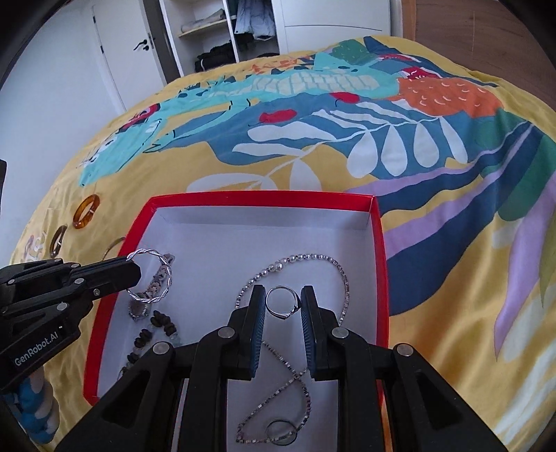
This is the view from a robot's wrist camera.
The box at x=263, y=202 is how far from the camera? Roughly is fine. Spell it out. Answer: One hundred sixty-four millimetres.
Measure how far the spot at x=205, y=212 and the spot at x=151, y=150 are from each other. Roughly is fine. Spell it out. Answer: Two hundred seventy millimetres.
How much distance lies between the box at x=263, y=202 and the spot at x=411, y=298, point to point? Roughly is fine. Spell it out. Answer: One hundred thirty-four millimetres.
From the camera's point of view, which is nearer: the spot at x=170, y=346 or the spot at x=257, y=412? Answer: The spot at x=170, y=346.
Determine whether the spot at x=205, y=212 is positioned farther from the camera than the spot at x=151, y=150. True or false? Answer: False.
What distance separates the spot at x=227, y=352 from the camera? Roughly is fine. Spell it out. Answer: Seventy-one millimetres.
